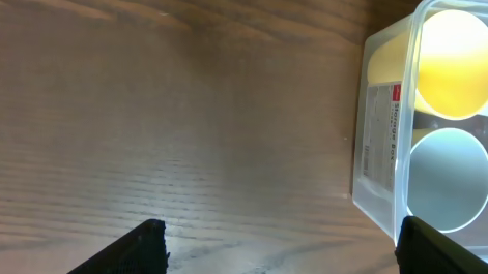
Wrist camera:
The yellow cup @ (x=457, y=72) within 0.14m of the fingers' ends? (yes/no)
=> no
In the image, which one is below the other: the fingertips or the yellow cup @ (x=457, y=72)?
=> the fingertips
